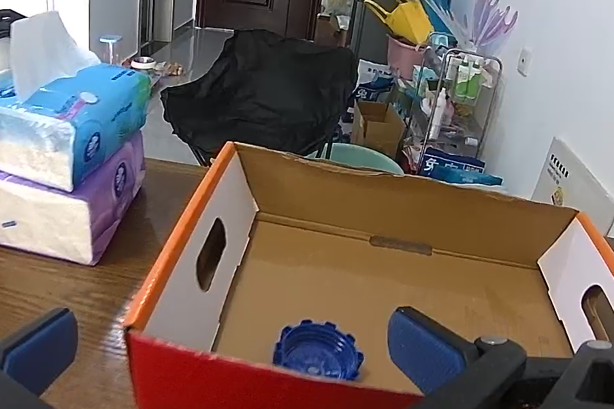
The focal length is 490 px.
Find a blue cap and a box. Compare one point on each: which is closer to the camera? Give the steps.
Blue cap: at (310, 347), depth ≈ 28.9 cm
Box: at (375, 122), depth ≈ 205.7 cm
Depths: 28.9 < 205.7
Closer to the camera: blue cap
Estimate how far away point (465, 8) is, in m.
2.201
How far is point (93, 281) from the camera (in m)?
0.346
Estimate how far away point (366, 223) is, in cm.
41.4
